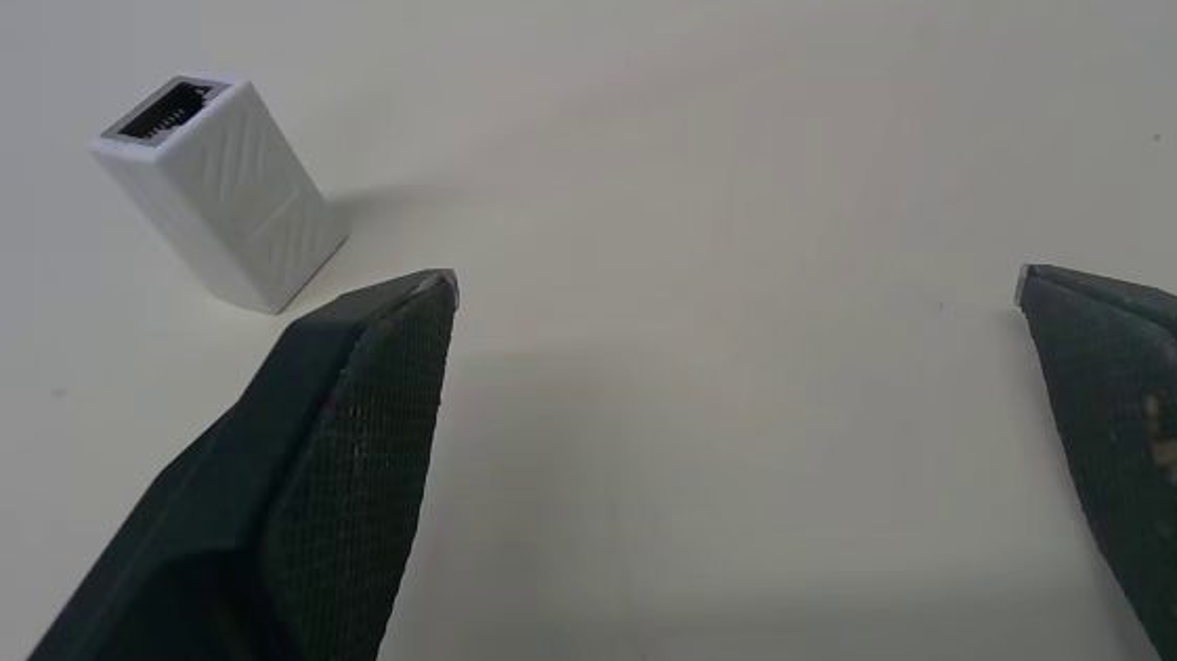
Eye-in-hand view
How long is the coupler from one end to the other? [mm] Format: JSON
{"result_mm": 38}
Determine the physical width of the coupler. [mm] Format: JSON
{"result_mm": 25}
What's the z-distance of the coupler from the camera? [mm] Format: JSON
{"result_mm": 124}
